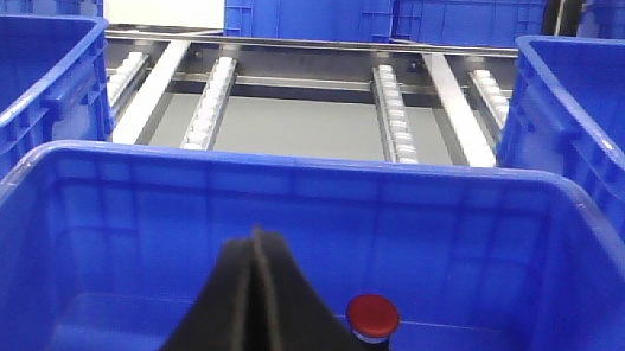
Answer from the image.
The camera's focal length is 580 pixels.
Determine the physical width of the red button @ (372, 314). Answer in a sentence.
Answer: My estimate is 4 cm.
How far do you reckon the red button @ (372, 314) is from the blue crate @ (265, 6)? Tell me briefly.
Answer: Just about 114 cm.
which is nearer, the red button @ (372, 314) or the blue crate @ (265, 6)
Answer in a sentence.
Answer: The red button is closest.
